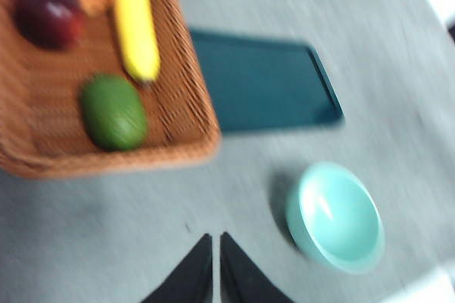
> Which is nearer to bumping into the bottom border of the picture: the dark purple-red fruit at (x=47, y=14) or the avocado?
the avocado
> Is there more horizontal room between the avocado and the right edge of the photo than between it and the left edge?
yes
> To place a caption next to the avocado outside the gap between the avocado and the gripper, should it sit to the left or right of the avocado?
left
